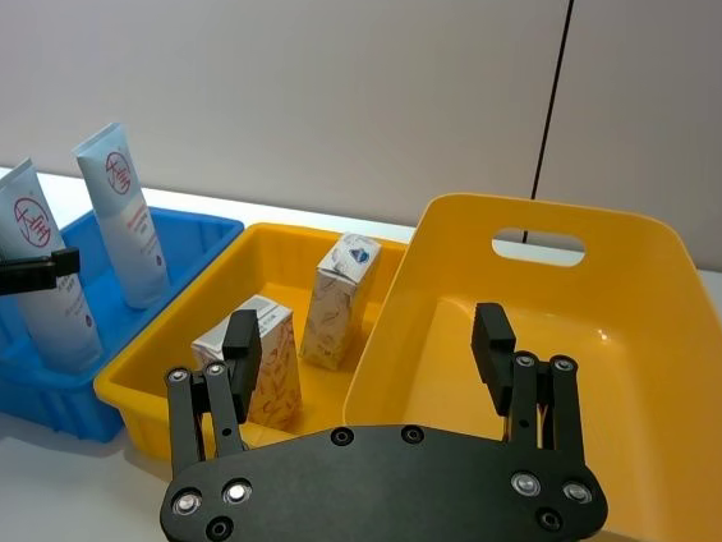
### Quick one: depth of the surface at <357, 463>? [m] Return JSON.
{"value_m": 0.115}

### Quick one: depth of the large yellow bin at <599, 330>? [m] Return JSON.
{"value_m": 0.444}

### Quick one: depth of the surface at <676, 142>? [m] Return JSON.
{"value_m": 0.465}

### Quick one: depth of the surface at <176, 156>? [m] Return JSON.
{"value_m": 0.665}

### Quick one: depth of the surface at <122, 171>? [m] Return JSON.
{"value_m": 0.405}

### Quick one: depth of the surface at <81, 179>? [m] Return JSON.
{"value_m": 0.744}

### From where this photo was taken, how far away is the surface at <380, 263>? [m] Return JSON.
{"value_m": 0.465}

